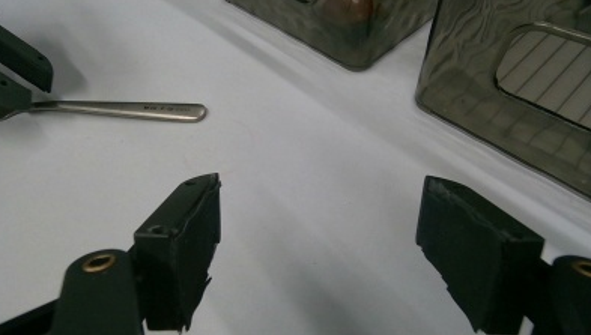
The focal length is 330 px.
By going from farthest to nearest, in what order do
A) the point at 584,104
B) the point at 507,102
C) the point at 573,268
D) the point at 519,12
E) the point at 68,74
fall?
1. the point at 68,74
2. the point at 584,104
3. the point at 507,102
4. the point at 519,12
5. the point at 573,268

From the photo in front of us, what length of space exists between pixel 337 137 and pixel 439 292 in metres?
0.086

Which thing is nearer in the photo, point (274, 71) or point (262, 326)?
point (262, 326)

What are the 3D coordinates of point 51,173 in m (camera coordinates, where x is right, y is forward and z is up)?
(-0.137, 0.178, -0.003)

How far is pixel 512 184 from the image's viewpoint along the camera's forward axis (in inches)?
5.78

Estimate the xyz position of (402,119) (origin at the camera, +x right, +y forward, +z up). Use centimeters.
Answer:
(5.6, 17.5, 2.5)

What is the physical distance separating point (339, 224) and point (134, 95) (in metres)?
0.157

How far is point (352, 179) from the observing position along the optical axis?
0.157 meters

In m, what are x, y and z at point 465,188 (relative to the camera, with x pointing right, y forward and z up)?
(0.045, 0.088, -0.006)

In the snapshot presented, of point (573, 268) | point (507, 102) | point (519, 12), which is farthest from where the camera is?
point (507, 102)

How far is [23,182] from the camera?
17.7 centimetres

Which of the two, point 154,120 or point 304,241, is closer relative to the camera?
point 304,241

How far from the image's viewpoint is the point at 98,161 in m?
0.180

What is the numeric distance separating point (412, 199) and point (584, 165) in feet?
0.220

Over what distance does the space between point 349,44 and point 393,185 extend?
0.087 meters

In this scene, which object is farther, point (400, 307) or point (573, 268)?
point (400, 307)

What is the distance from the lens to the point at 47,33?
0.266 metres

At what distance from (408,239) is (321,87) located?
0.101 meters

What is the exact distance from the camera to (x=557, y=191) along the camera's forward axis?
143mm

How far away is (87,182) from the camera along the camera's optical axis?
173 mm

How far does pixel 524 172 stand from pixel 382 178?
6.3 centimetres

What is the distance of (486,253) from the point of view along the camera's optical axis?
0.230 ft

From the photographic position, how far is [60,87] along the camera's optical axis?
222 mm
